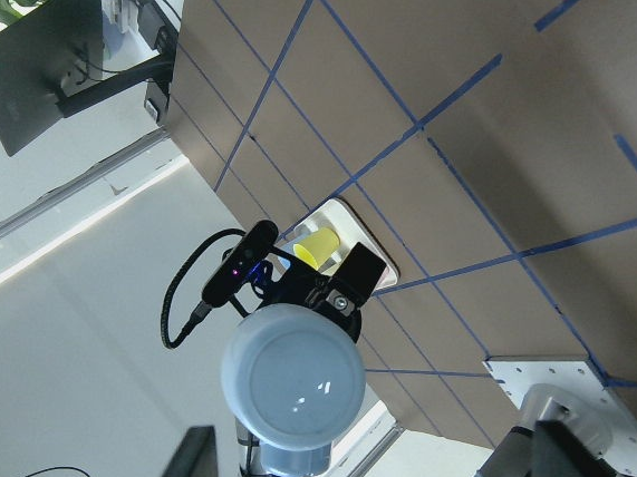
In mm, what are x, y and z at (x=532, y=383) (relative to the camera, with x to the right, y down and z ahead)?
(385, 262, 910)

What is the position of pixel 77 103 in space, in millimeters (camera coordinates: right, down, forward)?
(-598, -337, 1307)

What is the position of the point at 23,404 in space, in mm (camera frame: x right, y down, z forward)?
(-1288, 726, 2287)

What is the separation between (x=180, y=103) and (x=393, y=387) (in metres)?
0.992

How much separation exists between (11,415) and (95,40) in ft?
5.842

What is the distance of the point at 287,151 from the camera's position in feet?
3.571

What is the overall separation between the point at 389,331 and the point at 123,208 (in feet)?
5.910

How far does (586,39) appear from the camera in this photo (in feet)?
1.602

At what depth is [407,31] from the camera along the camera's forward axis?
65.0 centimetres

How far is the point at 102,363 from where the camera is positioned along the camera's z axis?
94.48 inches

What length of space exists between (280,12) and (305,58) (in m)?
0.078

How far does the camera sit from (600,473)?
0.373 ft

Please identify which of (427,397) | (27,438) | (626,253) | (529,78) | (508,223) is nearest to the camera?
(529,78)

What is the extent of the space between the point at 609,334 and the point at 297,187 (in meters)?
0.689

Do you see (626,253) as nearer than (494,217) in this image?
Yes

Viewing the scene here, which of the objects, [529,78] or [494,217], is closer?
[529,78]

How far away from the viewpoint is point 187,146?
5.064 ft

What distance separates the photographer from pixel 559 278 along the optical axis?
71.2 centimetres

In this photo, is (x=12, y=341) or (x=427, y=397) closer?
(x=427, y=397)

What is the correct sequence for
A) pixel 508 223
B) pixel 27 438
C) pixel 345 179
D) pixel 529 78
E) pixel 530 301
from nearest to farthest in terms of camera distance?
pixel 529 78 → pixel 508 223 → pixel 530 301 → pixel 345 179 → pixel 27 438

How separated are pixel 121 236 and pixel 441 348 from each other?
193.0 cm

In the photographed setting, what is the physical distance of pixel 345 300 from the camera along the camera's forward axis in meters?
0.315

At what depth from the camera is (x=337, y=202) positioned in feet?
3.438
